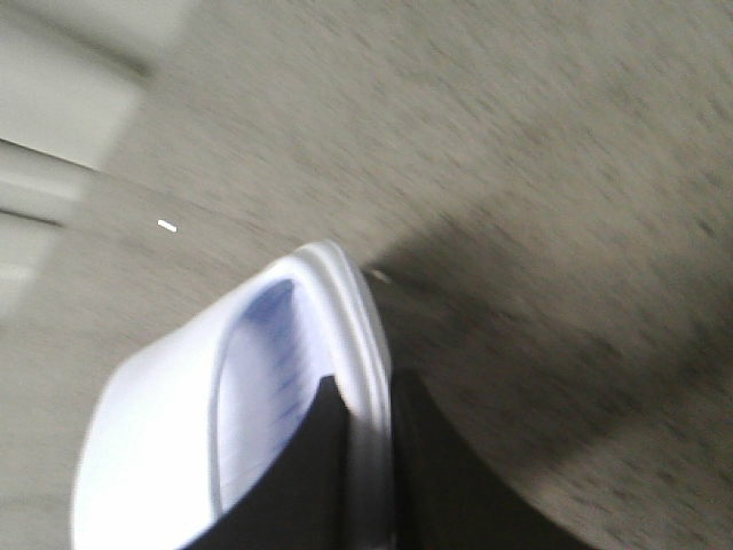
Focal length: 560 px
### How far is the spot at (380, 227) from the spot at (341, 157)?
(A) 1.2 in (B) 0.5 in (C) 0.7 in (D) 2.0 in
(D)

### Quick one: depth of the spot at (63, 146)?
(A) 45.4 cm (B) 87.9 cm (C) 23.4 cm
(A)

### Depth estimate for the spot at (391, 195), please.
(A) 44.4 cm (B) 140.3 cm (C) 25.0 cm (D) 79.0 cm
(C)

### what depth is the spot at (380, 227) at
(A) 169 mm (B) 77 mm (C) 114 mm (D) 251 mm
(D)

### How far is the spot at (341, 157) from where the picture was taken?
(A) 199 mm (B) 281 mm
(B)

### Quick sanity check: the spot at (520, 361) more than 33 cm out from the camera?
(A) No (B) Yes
(A)

